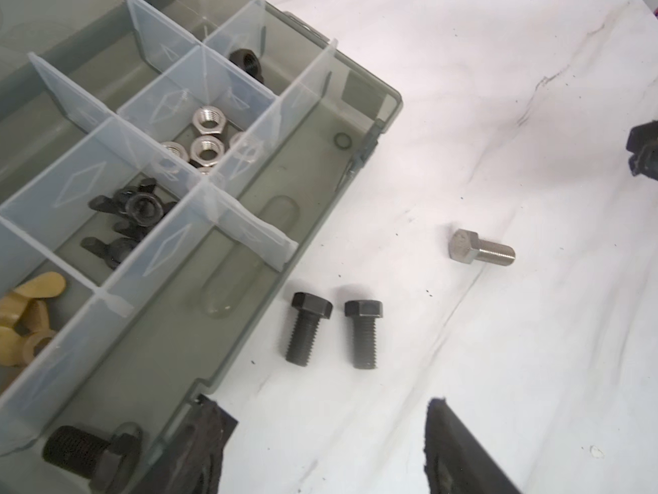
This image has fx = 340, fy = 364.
Prompt: A gripper heading camera-left to come level with the silver bolt near 468,249 halts here. Which error is this, overshot or stopped short?
Response: Overshot.

Prompt: If every pixel's y were replaced by height minus y, which side would the grey organizer box near 157,320 land on, right or left?
Response: Left.

Prompt: To get the grey organizer box near 157,320 more centred, should the arm rotate the camera a bit left?
Response: Yes.

Prompt: If this photo were rotated 90 degrees counterclockwise, would the black bolt near 314,308 end up above or below the silver bolt near 468,249?
Response: Below.

